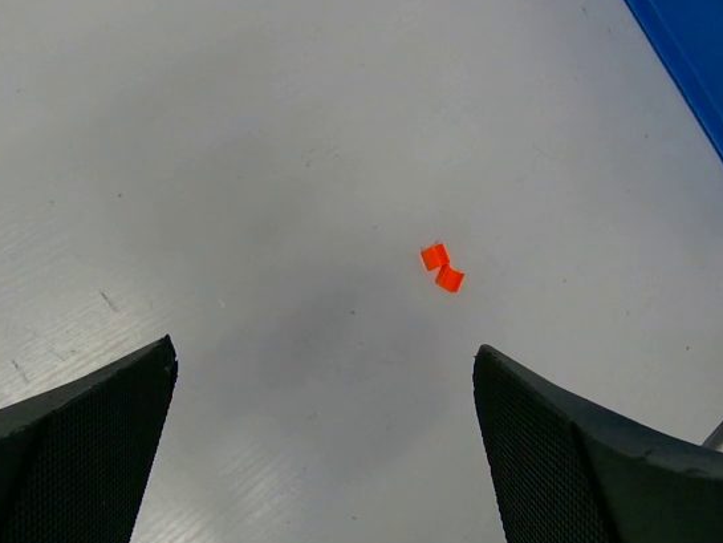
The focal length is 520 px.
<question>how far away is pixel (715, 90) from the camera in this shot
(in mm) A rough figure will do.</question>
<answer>468</answer>
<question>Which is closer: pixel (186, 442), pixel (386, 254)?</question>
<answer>pixel (186, 442)</answer>
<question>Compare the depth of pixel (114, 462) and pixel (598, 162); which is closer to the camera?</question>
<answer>pixel (114, 462)</answer>
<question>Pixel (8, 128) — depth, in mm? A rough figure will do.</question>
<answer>313</answer>
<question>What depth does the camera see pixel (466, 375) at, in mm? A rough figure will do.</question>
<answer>392</answer>
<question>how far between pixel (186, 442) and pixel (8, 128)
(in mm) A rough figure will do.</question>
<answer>226</answer>
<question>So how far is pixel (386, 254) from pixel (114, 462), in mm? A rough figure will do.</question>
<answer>289</answer>
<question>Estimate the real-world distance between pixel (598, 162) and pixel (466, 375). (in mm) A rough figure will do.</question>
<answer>221</answer>
